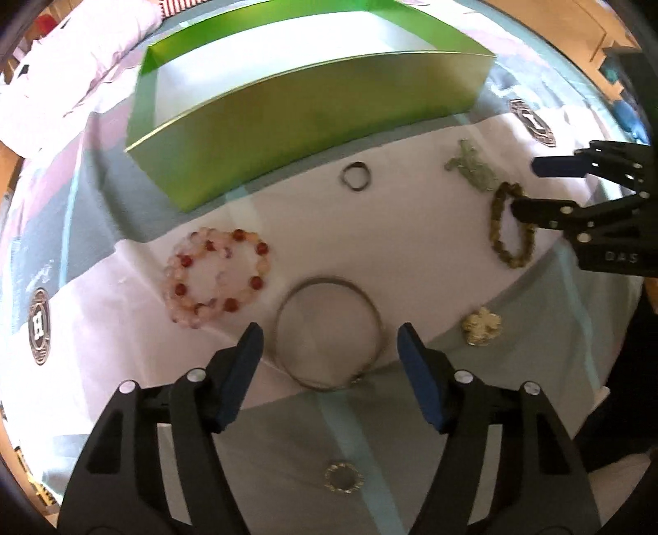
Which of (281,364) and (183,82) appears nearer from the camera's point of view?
(281,364)

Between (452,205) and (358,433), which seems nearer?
(358,433)

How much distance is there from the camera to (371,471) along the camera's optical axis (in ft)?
0.346

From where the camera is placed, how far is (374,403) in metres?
0.119

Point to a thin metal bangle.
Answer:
[324,282]

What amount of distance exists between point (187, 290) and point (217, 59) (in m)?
0.264

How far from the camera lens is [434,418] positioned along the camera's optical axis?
0.064 metres

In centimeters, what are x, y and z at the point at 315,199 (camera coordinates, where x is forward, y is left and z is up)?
(15.6, 0.8, 3.9)

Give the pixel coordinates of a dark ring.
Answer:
(354, 176)

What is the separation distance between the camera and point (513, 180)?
0.167m

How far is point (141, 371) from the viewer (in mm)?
120

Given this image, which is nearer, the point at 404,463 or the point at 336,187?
the point at 404,463

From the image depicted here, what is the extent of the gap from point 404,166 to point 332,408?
16.1 cm

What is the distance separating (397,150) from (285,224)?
0.099m

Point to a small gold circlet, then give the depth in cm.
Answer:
(343, 477), 10.4 cm

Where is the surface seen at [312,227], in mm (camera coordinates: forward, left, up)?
(151, 10, 21)

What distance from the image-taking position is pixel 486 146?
177 millimetres

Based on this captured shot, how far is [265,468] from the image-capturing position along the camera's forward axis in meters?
0.105

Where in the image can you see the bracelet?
[495, 222]

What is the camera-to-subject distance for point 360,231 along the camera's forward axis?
0.150 m

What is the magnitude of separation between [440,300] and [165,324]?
0.550 feet
